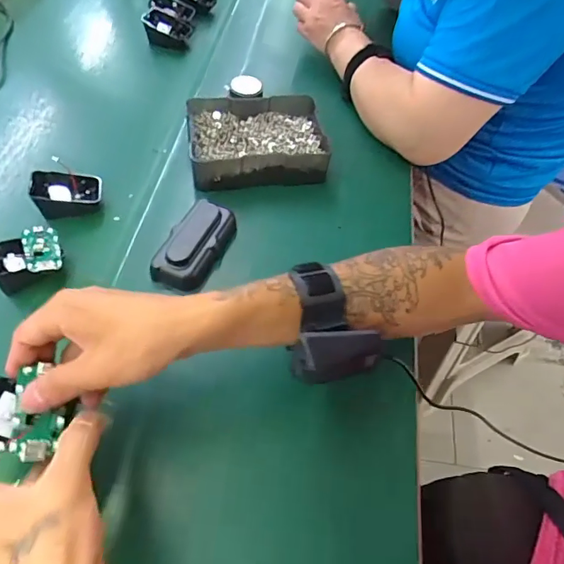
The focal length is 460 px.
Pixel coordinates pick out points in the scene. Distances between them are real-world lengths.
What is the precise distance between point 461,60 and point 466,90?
0.105 ft

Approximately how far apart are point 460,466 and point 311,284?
924mm

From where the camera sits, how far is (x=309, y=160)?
0.529m

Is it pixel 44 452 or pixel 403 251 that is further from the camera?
pixel 403 251

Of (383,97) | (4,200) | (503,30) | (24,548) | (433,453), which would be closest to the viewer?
(24,548)

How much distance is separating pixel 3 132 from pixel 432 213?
0.616 m

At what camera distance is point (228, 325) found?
0.314m

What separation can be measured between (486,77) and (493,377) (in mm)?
799

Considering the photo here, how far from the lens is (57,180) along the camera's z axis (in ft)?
1.668

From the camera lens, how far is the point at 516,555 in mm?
475

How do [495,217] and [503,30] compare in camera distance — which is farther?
[495,217]

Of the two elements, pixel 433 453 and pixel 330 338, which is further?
pixel 433 453

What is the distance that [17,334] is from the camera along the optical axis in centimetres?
31.2

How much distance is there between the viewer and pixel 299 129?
58.1 centimetres

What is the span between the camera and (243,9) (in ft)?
2.636

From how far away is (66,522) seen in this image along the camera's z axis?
23.8 cm

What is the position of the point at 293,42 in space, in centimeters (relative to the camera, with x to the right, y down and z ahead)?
(1.9, -38.4, 74.3)

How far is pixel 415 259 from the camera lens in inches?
14.65

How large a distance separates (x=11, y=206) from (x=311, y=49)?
0.506m

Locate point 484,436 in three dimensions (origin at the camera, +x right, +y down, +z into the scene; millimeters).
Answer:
(483, 369, 1106)

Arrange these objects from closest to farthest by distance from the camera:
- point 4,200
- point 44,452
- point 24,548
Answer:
1. point 24,548
2. point 44,452
3. point 4,200

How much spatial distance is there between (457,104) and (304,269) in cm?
32.9

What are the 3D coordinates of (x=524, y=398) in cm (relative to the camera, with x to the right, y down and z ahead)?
(56.8, 27.3, 108.7)
